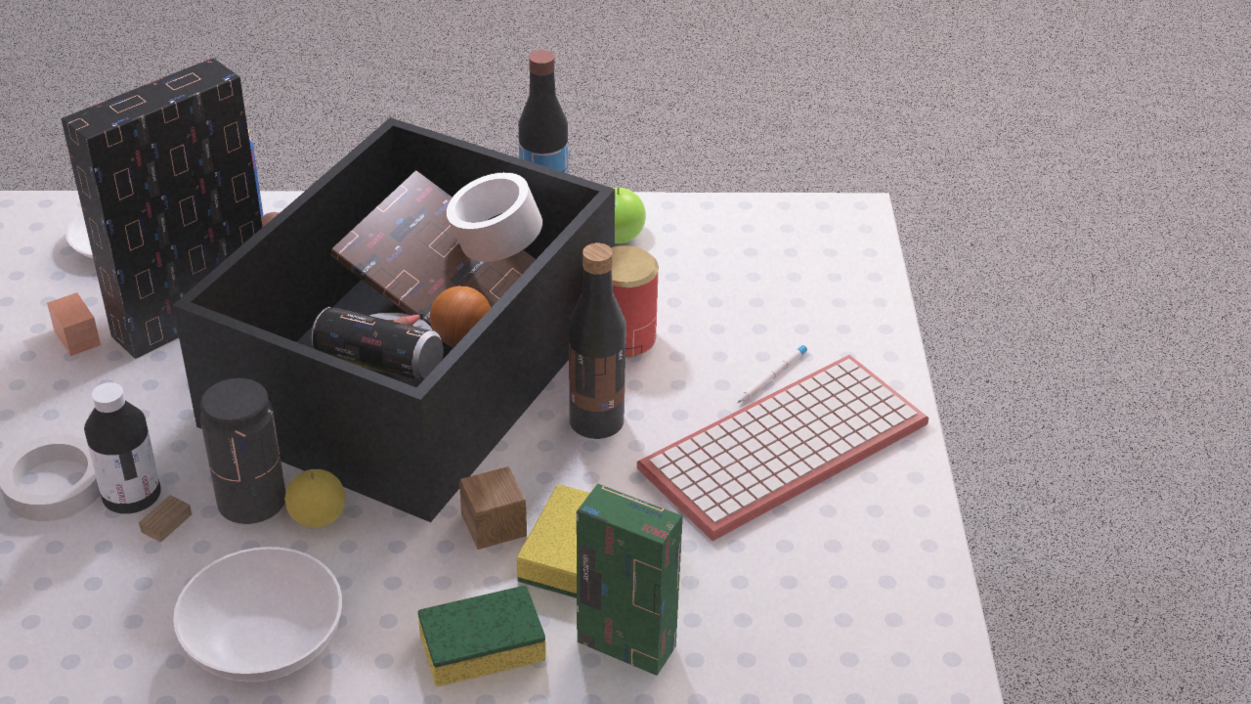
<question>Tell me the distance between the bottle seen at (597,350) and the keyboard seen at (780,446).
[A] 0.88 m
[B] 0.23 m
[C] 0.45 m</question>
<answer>B</answer>
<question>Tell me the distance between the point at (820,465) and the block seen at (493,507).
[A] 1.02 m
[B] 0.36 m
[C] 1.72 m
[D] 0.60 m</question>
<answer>B</answer>
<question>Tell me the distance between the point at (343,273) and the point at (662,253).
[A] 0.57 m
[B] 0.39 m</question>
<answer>B</answer>
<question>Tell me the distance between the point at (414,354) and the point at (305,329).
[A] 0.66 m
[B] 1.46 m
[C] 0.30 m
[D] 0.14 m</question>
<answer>C</answer>
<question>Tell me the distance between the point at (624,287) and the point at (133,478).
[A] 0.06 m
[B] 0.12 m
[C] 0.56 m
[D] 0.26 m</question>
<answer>C</answer>
